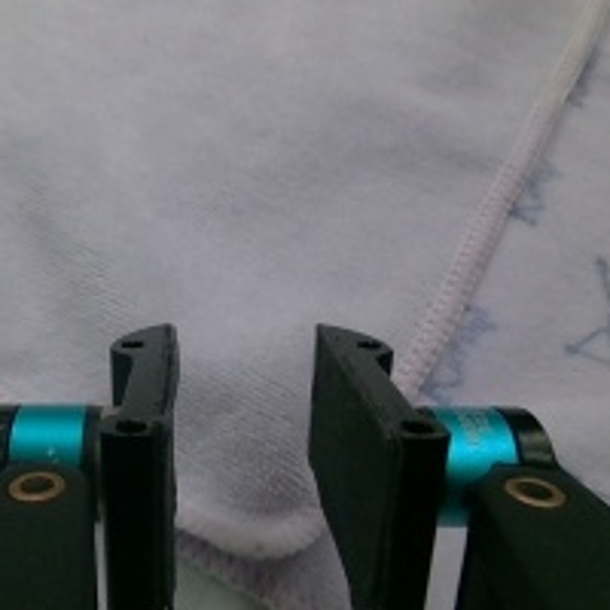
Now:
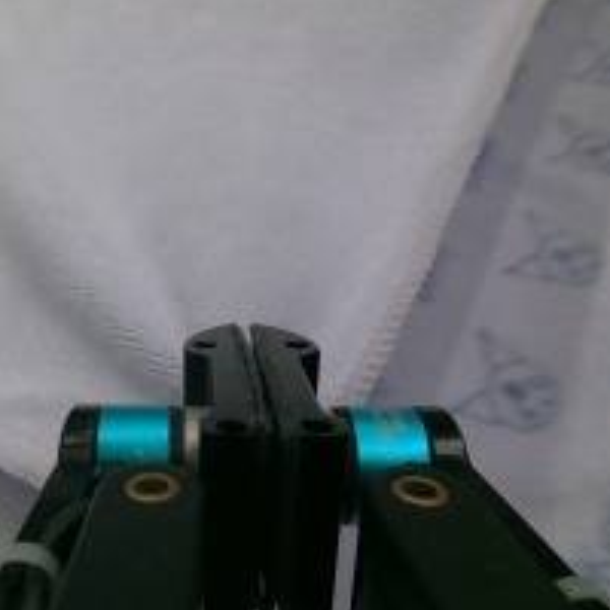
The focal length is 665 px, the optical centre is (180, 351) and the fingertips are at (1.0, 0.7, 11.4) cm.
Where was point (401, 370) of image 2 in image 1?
[506, 302]
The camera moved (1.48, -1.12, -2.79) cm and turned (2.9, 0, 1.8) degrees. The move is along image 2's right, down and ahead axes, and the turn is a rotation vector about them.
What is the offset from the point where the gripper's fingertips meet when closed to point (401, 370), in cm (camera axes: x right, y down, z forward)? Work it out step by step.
In image 1: (506, 302)
Lens distortion: small
Without the rotation = (506, 302) rotated by (-2.9, 0, -1.8) degrees = (504, 326)
Shift in x = 504 - 401 = 103 px
Pixels from centre = 504 - 180 = 324 px
Depth = (focal length * move right - pixels from centre * move ahead) / shift = (665 * 1.48 - 324 * (-2.79)) / 103 = (984.2 - (-903.96)) / 103 = 1888.16 / 103 = 18.3 cm
Right of the camera = (x - centre x) * depth / focal length = (401 - 180) * 18.3 / 665 = 6.1 cm
Down from the camera = (y - centre y) * depth / focal length = (370 - 351) * 18.3 / 665 = 0.5 cm
Offset = (right, down, depth) - fingertips = (6.1, 0.5, 18.3) - (1.0, 0.7, 11.4) = (5.1, -0.2, 6.9) cm
Between the fingers? no
